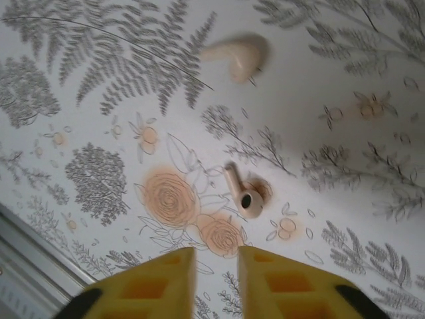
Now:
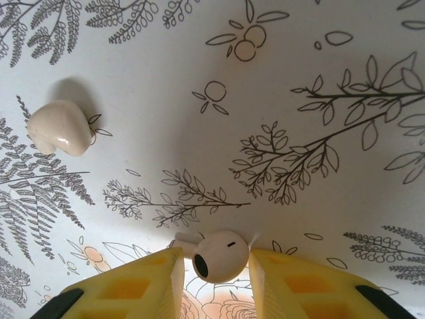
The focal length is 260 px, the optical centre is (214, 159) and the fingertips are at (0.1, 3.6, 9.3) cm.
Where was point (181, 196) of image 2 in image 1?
[261, 146]
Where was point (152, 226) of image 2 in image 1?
[220, 148]
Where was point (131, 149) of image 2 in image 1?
[259, 101]
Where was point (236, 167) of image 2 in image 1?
[308, 154]
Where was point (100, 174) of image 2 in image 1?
[220, 97]
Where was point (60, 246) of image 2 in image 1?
[124, 112]
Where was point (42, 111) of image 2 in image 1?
[249, 44]
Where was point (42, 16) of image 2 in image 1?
out of view
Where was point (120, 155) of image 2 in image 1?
[247, 99]
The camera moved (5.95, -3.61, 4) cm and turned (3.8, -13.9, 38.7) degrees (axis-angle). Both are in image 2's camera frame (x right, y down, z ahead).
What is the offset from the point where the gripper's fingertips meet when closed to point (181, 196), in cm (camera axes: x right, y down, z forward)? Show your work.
In image 1: (261, 146)
Lens distortion: small
With the camera's turn undone = (261, 146) rotated by (-3.8, 13.9, -38.7) degrees = (311, 112)
Disparity in x = 311 - 181 = 130 px
Pixels from centre = 311 - 214 = 97 px
Depth = (focal length * move right - pixels from centre * move ahead) / disparity = (260 * 5.95 - 97 * 4) / 130 = (1547 - 388) / 130 = 1159 / 130 = 8.9 cm
Right of the camera = (x - centre x) * depth / focal length = (181 - 214) * 8.9 / 260 = -1.1 cm
Down from the camera = (y - centre y) * depth / focal length = (196 - 159) * 8.9 / 260 = 1.3 cm
Offset = (right, down, depth) - fingertips = (-1.1, 1.3, 8.9) - (0.1, 3.6, 9.3) = (-1.2, -2.3, -0.4) cm
Between the fingers? no
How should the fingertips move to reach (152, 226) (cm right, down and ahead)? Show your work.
In image 1: (220, 148)
Lens distortion: small
With the camera's turn undone = (220, 148) rotated by (-3.8, 13.9, -38.7) degrees = (277, 142)
Disparity in x = 277 - 152 = 125 px
Pixels from centre = 277 - 214 = 63 px
Depth = (focal length * move right - pixels from centre * move ahead) / disparity = (260 * 5.95 - 63 * 4) / 125 = (1547 - 252) / 125 = 1295 / 125 = 10.4 cm
Right of the camera = (x - centre x) * depth / focal length = (152 - 214) * 10.4 / 260 = -2.5 cm
Down from the camera = (y - centre y) * depth / focal length = (226 - 159) * 10.4 / 260 = 2.7 cm
Offset = (right, down, depth) - fingertips = (-2.5, 2.7, 10.4) - (0.1, 3.6, 9.3) = (-2.6, -0.9, 1.1) cm
Between the fingers? maybe
